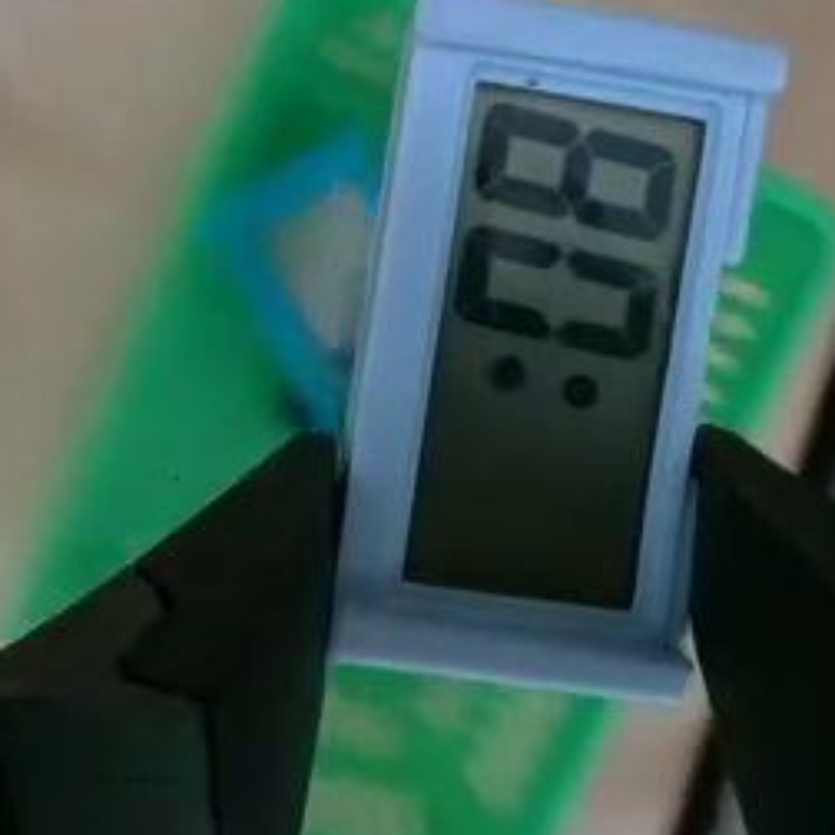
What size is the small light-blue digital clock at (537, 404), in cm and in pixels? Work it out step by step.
Actual size ≈ 5.9 cm
Endpoints: (495, 679), (599, 14)
Size in pixels = √((599 − 495)² + (679 − 14)²) = 673 px
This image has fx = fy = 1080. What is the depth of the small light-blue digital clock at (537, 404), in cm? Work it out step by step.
Distance from the camera = focal length × actual size / size in pixels = 1080 × 5.9 / 673 = 9.5 cm
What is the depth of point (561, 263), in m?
0.096
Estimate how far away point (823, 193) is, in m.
0.274
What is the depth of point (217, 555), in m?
0.076
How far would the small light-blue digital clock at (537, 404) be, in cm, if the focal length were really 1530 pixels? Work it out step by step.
Distance from the camera = focal length × actual size / size in pixels = 1530 × 5.9 / 673 = 13.4 cm
